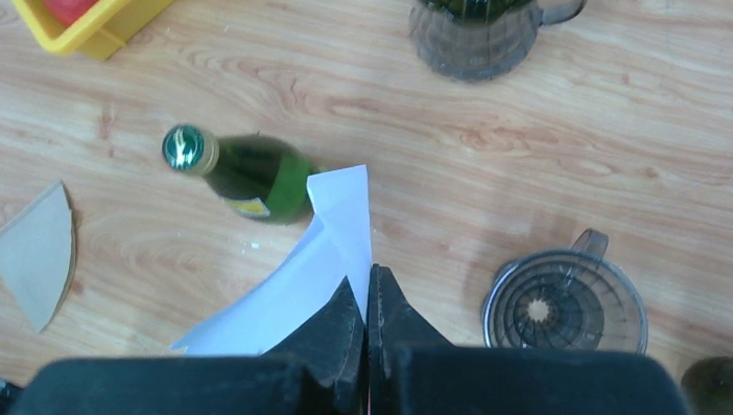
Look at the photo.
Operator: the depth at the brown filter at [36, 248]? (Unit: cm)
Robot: about 46.3 centimetres
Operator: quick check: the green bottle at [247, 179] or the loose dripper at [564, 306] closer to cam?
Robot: the green bottle
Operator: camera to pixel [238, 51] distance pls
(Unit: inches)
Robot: about 17.6 inches
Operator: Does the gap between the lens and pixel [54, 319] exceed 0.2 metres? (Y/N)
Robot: Y
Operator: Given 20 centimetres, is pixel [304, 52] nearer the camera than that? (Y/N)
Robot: N
